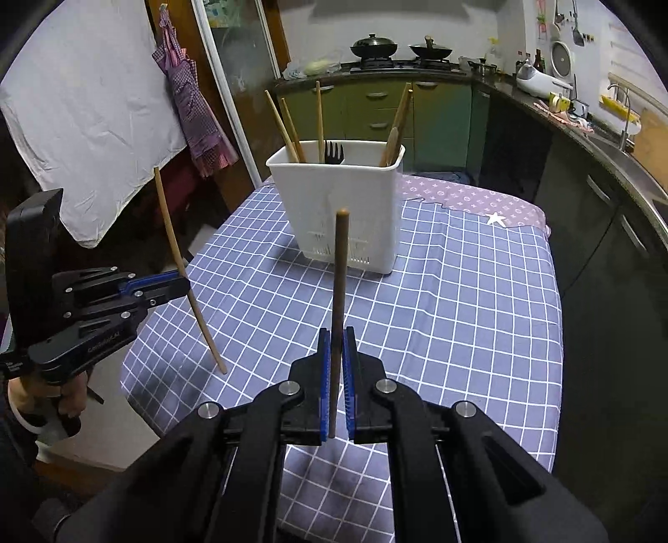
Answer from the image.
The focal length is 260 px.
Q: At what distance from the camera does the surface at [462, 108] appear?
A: 49 inches.
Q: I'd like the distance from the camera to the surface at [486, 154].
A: 47 inches.
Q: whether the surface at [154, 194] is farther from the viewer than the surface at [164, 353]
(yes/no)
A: Yes.
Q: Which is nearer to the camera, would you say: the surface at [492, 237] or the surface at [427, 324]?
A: The surface at [427, 324].
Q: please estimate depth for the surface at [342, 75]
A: 48 inches.
